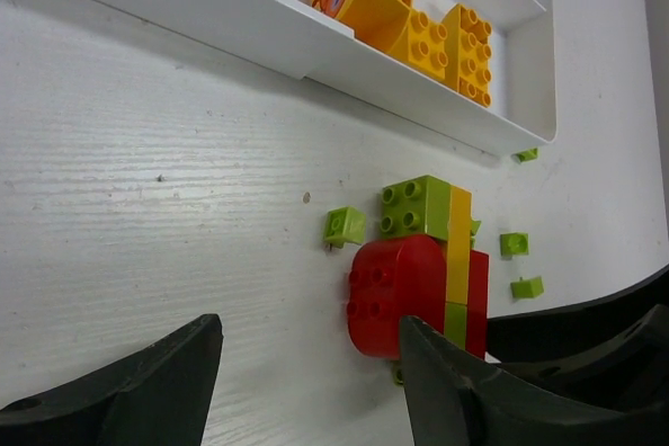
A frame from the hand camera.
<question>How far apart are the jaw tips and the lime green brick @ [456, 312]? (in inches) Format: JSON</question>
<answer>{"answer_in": 4.4}</answer>
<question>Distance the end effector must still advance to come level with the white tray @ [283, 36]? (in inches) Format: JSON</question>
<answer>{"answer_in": 4.3}</answer>
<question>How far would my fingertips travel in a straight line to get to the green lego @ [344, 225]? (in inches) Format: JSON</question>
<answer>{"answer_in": 3.0}</answer>
